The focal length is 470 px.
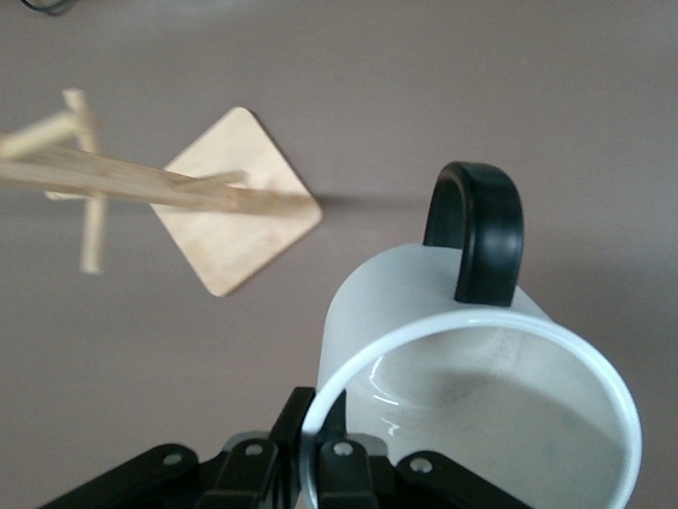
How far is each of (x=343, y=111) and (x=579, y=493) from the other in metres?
0.437

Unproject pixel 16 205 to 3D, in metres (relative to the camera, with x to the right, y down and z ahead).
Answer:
(-0.414, -0.063, 0.599)

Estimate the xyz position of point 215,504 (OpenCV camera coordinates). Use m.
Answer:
(-0.024, 0.049, 0.091)

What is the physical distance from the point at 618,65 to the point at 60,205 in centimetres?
64.7

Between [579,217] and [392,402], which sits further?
[579,217]

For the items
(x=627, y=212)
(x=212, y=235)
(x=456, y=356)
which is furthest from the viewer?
(x=212, y=235)

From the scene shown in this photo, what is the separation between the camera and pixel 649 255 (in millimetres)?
448

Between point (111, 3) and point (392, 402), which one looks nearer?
point (392, 402)

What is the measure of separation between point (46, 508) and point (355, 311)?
88 mm

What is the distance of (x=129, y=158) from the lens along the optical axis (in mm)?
563

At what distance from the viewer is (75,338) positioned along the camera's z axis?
0.586 m

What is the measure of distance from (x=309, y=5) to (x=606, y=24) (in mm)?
304

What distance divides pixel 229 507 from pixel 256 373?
46.2 centimetres

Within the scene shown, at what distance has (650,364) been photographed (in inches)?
17.78

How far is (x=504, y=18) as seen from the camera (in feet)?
1.537

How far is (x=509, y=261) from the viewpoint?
116 mm

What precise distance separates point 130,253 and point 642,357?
1.873ft

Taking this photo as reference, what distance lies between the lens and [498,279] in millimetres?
117

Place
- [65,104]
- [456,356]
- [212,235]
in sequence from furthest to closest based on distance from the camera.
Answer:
1. [65,104]
2. [212,235]
3. [456,356]

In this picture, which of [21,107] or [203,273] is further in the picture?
[21,107]

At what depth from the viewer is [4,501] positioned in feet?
2.019

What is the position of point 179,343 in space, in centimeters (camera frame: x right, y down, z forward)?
(-19.0, 10.5, 55.6)

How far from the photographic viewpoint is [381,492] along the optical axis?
107 millimetres
